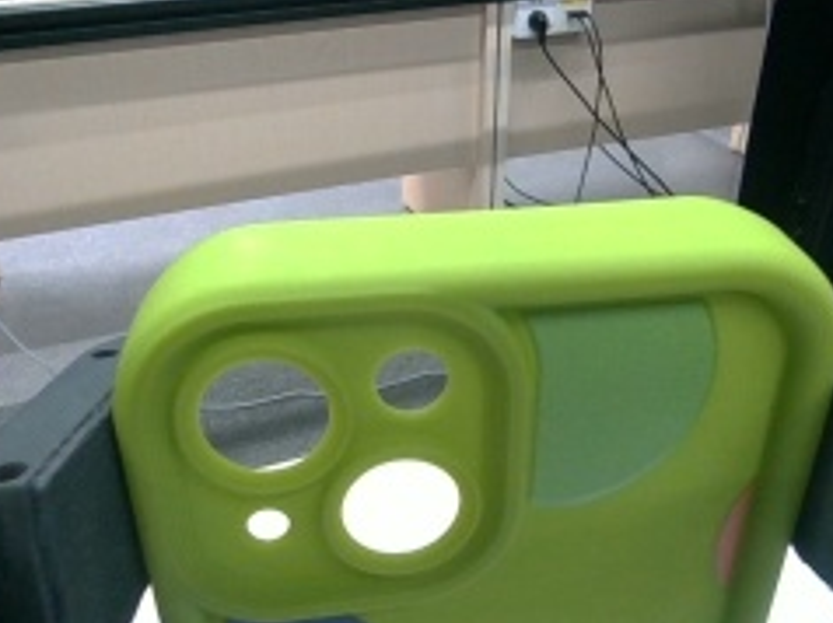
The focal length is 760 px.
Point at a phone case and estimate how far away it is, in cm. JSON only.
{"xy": [586, 607], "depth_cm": 8.8}
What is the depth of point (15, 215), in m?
1.414
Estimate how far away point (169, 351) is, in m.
0.071
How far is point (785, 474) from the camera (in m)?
0.083
